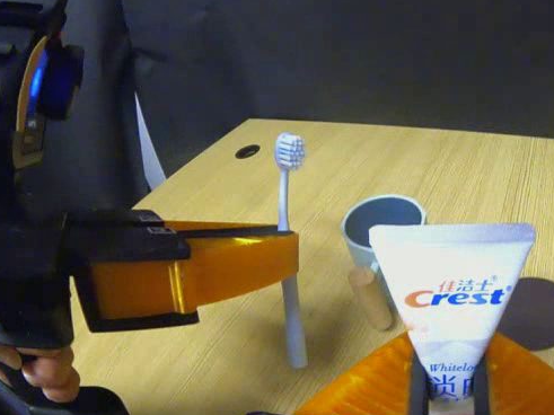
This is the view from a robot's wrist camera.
> what is distance between the surface at column 507, row 408 and the surface at column 352, row 383
1. 14 millimetres
2. 26 millimetres
3. 97 millimetres
4. 51 millimetres
4
> Depth check: which is nearer the camera, the surface at column 507, row 408 or the surface at column 258, row 205?
1. the surface at column 258, row 205
2. the surface at column 507, row 408
2
> Camera-wise, the surface at column 352, row 383 or the surface at column 332, row 112, which is closer?
1. the surface at column 352, row 383
2. the surface at column 332, row 112
1
> Work out which of the surface at column 443, row 201 and the surface at column 328, row 42 is closer to the camera.
1. the surface at column 328, row 42
2. the surface at column 443, row 201
2
